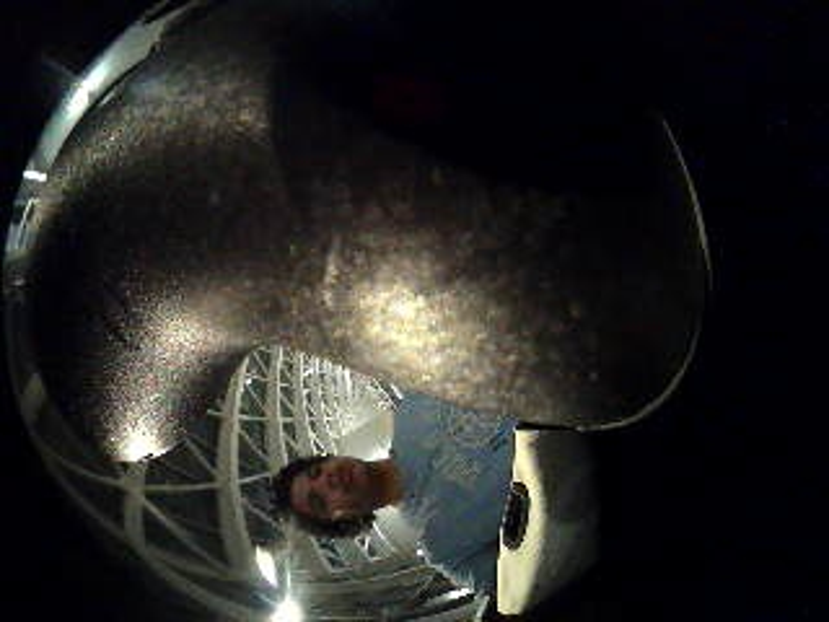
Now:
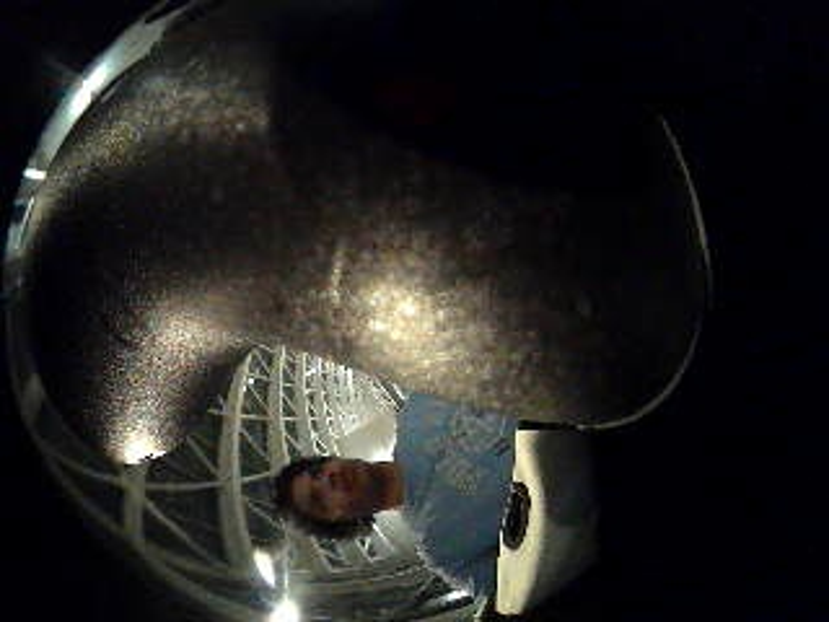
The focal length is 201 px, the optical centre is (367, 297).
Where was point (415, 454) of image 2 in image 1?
[412, 451]
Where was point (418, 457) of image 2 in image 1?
[415, 453]
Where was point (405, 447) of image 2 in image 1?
[402, 443]
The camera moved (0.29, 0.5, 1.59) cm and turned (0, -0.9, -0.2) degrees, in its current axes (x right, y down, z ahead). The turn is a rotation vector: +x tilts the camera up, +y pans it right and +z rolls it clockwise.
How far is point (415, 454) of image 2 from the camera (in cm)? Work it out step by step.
Same point in image 1: (412, 451)
Lens distortion: too large to triangulate
Estimated depth ~ 35.5 cm
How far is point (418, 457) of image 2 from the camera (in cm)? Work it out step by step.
Same point in image 1: (415, 453)
Lens distortion: too large to triangulate
Estimated depth ~ 34.6 cm
